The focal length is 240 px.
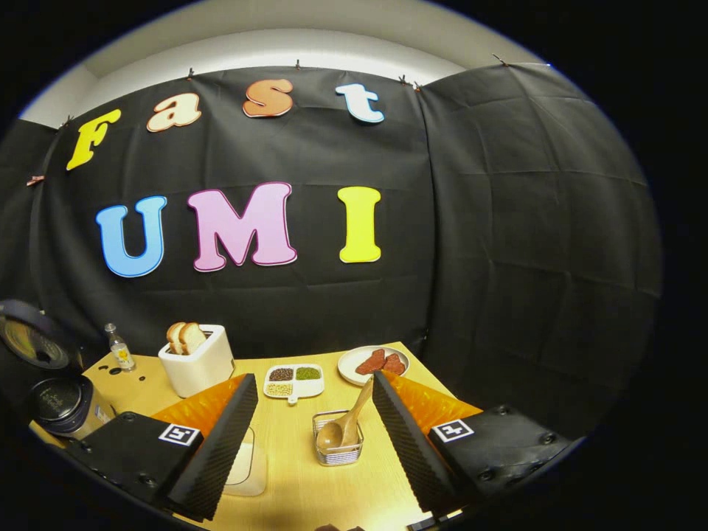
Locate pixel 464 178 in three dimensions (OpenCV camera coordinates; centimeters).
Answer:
(52.5, -44.1, 92.4)

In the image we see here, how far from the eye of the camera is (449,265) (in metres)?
0.982

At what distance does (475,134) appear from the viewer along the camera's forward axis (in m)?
0.852

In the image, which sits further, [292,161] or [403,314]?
[403,314]

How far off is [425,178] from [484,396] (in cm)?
114.2

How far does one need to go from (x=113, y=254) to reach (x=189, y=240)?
1.062 feet

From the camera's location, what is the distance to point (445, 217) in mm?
995

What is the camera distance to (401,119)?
0.948 meters

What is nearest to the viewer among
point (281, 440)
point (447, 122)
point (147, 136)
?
point (281, 440)

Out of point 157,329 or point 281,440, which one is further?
point 157,329

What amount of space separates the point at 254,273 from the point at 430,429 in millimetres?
757

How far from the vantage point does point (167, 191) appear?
56.4cm

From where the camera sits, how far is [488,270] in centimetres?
84.4

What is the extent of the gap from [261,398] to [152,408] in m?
0.311

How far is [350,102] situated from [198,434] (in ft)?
4.018

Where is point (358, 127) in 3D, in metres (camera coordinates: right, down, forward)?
(0.050, -0.667, 0.845)

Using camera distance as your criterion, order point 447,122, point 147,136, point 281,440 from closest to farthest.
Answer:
point 281,440
point 147,136
point 447,122

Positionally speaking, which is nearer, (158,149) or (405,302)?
(158,149)

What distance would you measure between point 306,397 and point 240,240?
1.885 ft

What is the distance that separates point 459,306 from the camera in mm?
934

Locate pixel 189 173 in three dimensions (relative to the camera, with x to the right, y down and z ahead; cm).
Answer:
(-53.5, -36.3, 59.0)

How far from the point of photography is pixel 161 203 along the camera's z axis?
1.831 ft

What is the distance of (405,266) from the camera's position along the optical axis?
977 millimetres
